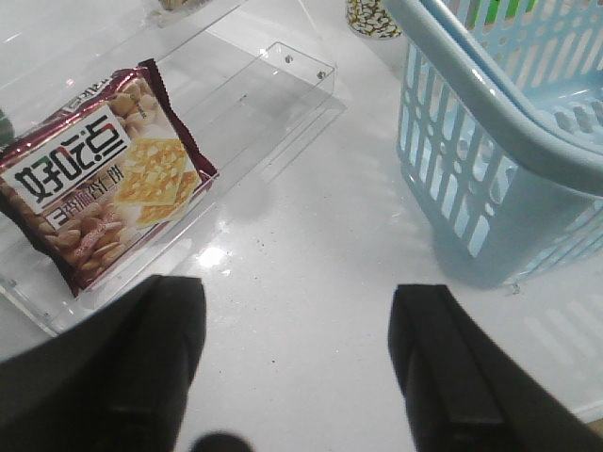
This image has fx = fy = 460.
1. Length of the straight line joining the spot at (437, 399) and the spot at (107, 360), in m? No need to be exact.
0.06 m.
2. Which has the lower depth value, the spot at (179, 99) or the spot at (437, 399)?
The spot at (437, 399).
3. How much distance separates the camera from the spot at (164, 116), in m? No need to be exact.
0.35 m.
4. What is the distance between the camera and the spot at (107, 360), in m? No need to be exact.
0.08 m.
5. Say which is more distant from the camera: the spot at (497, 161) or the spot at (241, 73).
The spot at (241, 73).
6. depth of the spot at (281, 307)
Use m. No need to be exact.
0.36 m.
